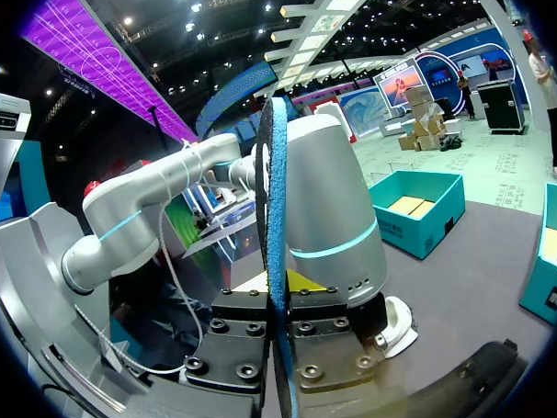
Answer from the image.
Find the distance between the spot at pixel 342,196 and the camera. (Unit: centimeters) approximately 15.1 cm
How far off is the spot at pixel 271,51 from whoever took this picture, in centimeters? approximately 574.1 cm
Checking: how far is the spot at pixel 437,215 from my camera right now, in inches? approximately 16.4 in
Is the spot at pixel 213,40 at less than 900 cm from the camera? yes
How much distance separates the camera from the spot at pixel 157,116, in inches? approximately 243.9 in
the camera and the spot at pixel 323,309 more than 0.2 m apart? no
